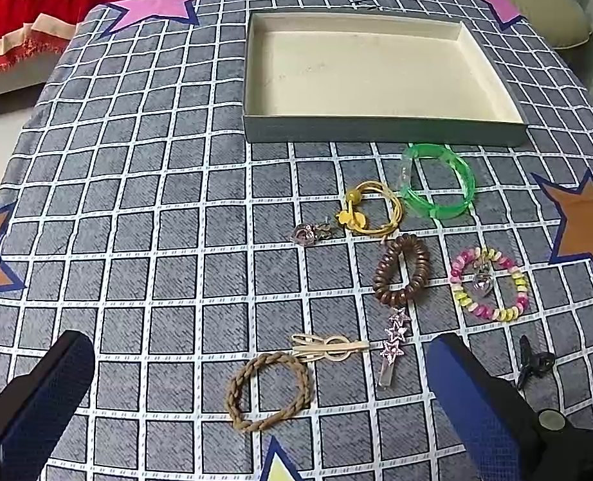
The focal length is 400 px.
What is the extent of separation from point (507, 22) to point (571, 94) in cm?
18.6

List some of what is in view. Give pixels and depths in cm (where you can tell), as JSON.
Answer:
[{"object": "yellow hair tie", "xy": [374, 209]}, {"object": "shallow open box", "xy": [377, 130], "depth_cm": 35.1}, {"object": "brown spiral hair tie", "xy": [401, 268]}, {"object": "braided brown hair tie", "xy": [269, 390]}, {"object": "pastel beaded bracelet", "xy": [488, 284]}, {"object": "small silver charm", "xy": [309, 233], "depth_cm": 31.2}]

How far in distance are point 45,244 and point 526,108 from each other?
1.773 feet

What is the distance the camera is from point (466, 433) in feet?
0.277

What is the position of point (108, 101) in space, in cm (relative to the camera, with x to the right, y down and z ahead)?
(-21.2, -15.8, 39.6)

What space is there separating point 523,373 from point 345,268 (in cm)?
16.5

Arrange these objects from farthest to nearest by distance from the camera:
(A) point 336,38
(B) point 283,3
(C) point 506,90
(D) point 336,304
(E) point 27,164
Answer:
(B) point 283,3
(A) point 336,38
(C) point 506,90
(E) point 27,164
(D) point 336,304

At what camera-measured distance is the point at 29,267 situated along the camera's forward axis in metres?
0.289

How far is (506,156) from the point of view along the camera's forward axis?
0.365m

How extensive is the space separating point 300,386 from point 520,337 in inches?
6.94

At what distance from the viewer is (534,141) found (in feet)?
1.245

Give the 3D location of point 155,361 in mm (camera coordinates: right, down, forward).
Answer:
(-98, 87, 260)

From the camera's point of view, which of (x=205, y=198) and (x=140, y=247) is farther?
(x=205, y=198)

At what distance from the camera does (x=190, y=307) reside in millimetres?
281

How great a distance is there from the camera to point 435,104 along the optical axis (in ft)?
1.292

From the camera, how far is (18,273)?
0.285 meters

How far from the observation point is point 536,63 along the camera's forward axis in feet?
1.538

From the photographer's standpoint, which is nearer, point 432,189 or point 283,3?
point 432,189
